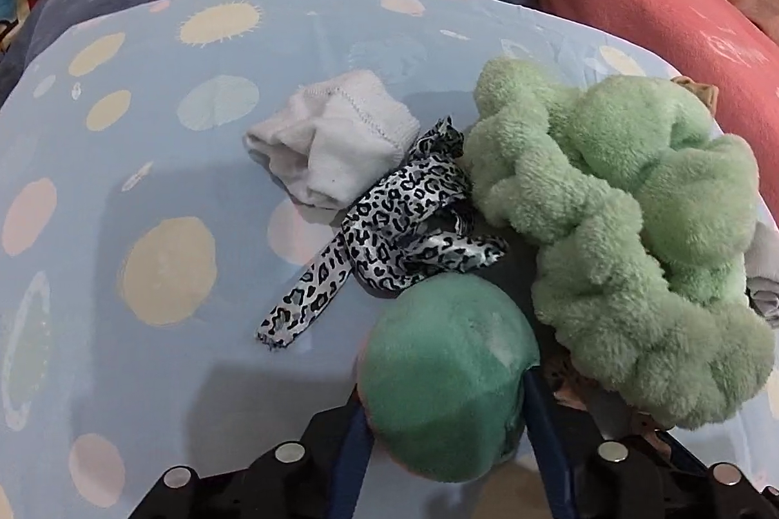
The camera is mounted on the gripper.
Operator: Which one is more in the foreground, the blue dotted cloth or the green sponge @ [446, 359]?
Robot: the green sponge
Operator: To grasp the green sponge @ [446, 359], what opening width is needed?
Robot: about 4.6 cm
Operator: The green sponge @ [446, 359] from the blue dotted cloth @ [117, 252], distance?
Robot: about 14.8 cm
